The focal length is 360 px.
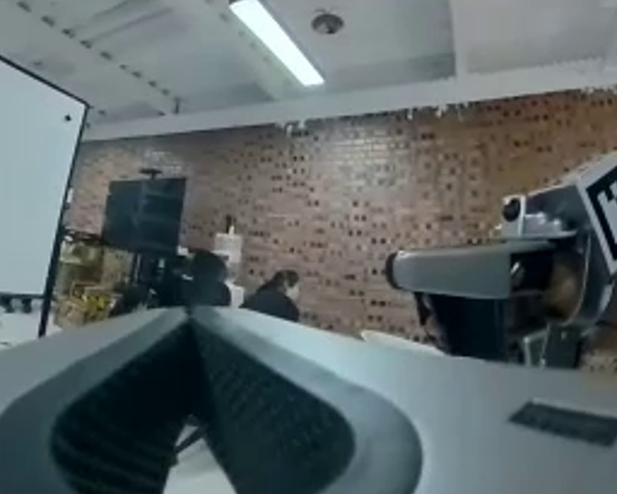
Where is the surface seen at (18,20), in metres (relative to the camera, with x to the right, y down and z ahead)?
(-2.867, -2.138, 2.357)

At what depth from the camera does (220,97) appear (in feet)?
14.576

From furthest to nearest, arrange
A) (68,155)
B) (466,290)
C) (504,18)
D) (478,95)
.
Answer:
1. (478,95)
2. (504,18)
3. (68,155)
4. (466,290)

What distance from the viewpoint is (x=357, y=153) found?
3.820 m

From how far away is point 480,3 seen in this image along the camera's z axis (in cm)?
269.6

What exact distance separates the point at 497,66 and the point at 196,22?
334.5cm

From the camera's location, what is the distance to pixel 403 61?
12.236 feet

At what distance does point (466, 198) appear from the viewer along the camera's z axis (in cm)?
350.7

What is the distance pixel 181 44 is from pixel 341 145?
204.9cm

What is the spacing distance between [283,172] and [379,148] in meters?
1.074

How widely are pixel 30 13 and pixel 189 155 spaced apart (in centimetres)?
264.7

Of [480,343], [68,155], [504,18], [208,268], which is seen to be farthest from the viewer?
[504,18]

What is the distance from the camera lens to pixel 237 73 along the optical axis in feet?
12.927

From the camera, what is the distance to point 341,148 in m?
3.877

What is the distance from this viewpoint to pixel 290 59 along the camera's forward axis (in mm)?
2705

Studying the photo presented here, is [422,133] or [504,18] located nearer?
[504,18]

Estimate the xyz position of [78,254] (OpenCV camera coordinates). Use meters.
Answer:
(-3.214, 0.287, 4.649)

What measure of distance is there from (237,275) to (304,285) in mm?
757

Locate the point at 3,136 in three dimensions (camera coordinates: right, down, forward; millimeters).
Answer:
(-1261, -387, 1126)

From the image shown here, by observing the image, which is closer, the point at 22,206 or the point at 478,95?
the point at 22,206

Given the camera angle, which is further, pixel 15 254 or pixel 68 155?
pixel 68 155

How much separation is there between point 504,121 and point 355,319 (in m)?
2.352

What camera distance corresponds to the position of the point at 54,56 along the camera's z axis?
3178mm
